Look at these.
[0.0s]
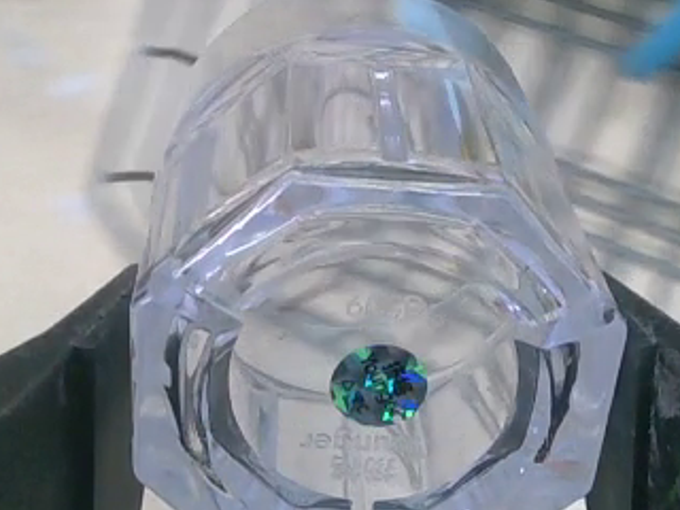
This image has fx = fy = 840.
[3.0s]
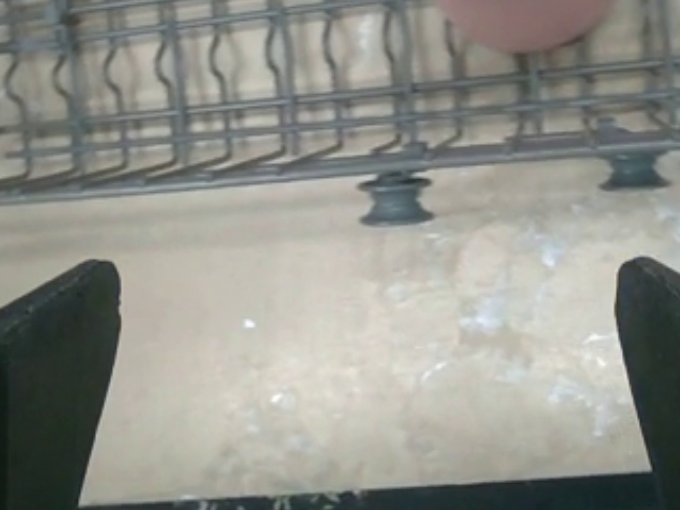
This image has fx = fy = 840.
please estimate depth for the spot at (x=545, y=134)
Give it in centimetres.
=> 35.7 cm.
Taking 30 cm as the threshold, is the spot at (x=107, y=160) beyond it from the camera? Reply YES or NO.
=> YES.
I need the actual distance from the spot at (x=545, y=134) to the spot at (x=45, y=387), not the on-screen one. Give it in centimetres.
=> 28.0 cm.
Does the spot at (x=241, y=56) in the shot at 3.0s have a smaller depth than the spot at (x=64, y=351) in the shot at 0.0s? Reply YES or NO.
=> NO.
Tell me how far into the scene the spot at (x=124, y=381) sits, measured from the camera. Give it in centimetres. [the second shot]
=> 47.6 cm.
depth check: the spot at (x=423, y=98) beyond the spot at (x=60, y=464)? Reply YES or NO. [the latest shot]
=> YES.
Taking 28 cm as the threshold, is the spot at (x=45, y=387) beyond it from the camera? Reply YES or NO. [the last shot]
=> NO.
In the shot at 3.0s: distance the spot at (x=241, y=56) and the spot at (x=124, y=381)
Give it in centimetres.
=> 19.4 cm.
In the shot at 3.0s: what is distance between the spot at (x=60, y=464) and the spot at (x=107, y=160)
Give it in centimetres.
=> 34.0 cm.
